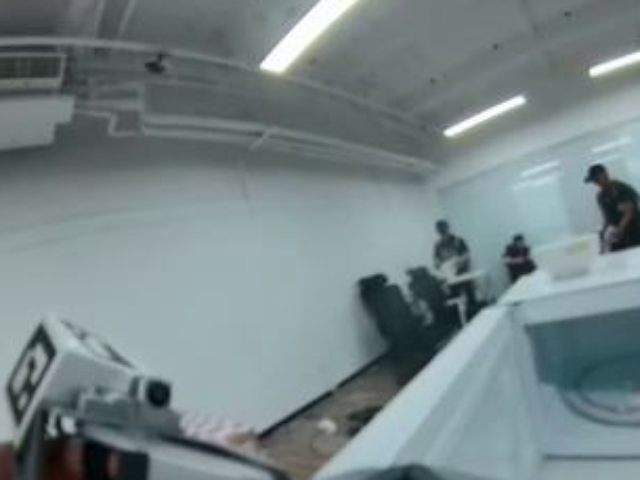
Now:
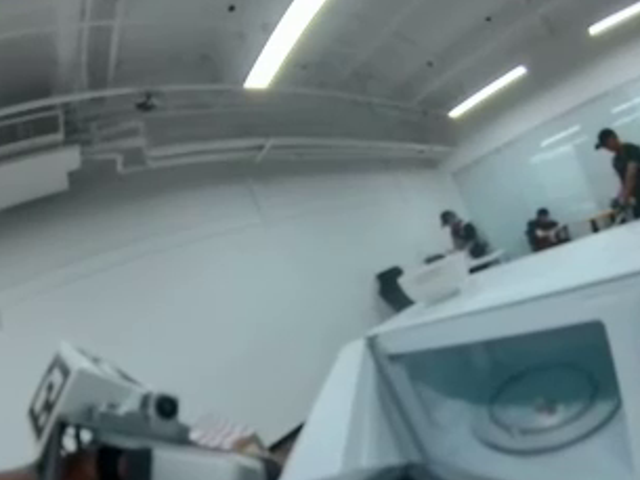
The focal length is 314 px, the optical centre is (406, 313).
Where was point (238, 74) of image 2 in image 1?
[255, 53]
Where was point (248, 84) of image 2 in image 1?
[265, 65]
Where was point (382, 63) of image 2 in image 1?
[388, 73]
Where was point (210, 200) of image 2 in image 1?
[198, 180]
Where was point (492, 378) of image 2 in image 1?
[565, 368]
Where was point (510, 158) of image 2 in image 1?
[496, 182]
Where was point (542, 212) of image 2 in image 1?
[518, 238]
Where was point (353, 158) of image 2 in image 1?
[345, 161]
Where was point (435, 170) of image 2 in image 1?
[420, 186]
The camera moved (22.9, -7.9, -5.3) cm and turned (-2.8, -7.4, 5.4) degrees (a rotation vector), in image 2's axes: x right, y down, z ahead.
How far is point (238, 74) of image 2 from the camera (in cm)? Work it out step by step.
In image 1: (255, 53)
Lens distortion: too large to triangulate
Depth: about 261.8 cm
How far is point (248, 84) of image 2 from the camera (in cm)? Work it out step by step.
In image 1: (265, 65)
Lens distortion: too large to triangulate
Depth: about 191.4 cm
